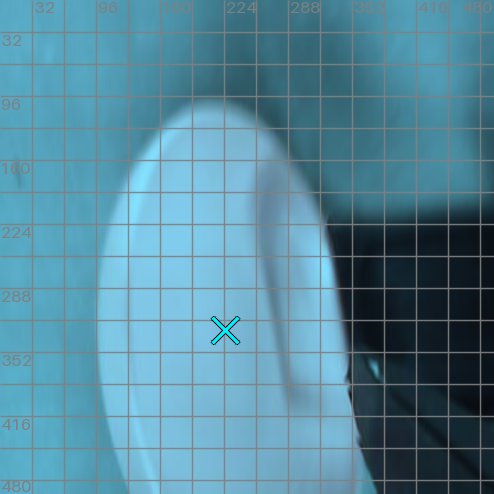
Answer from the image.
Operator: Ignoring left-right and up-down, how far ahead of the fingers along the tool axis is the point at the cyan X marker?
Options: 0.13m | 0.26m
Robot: 0.13m
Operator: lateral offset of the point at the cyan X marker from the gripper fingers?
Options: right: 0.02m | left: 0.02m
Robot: right: 0.02m
